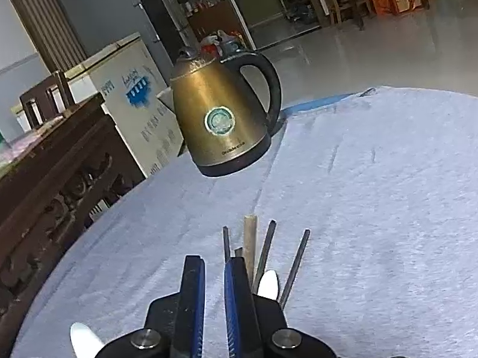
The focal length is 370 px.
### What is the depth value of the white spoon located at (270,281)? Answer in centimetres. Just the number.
38.7

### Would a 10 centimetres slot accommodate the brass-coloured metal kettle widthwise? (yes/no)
no

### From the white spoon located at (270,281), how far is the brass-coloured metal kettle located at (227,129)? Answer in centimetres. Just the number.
31.8

